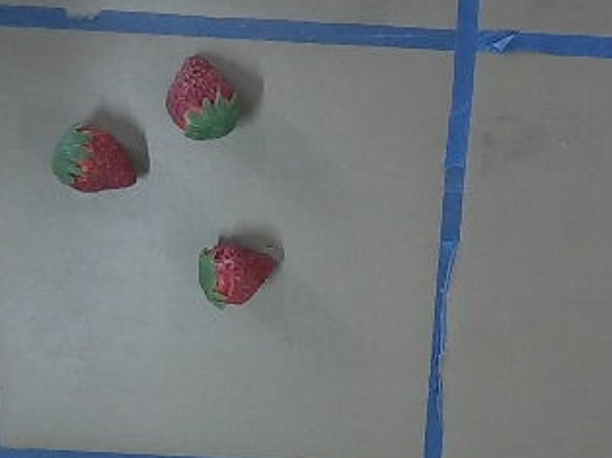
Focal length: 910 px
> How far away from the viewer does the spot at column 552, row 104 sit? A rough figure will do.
The camera is separated from the spot at column 552, row 104 by 427 mm.
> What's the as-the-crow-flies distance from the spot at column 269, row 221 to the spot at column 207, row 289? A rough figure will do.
The real-world distance between the spot at column 269, row 221 and the spot at column 207, row 289 is approximately 46 mm.
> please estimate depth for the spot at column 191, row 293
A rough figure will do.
Judging by eye, the spot at column 191, row 293 is 478 mm from the camera.
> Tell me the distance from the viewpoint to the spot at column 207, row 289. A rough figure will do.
The z-distance from the camera to the spot at column 207, row 289 is 449 mm.
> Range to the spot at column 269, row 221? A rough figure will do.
From the lens, the spot at column 269, row 221 is about 462 mm away.
